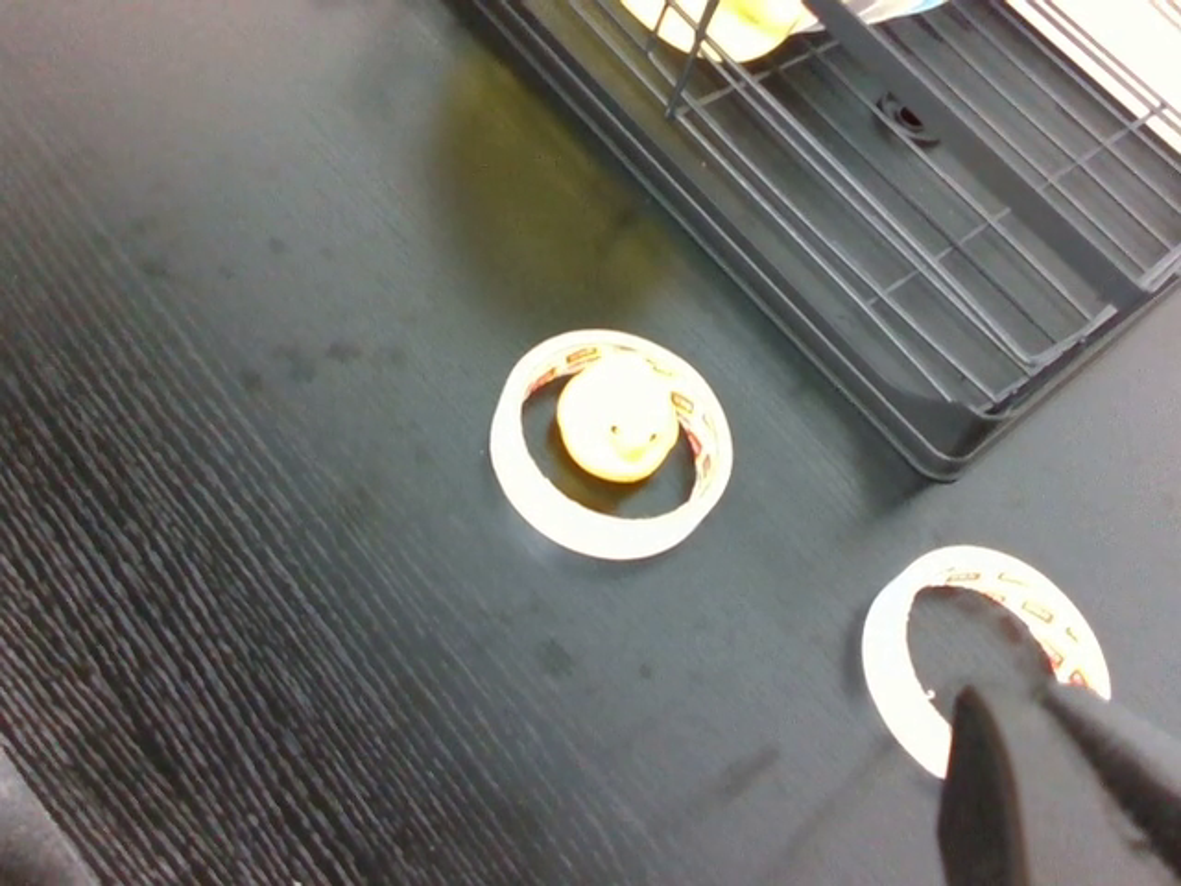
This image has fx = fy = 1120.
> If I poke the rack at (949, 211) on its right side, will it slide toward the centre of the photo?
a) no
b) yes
b
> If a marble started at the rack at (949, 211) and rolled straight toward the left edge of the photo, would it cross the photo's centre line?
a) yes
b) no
a
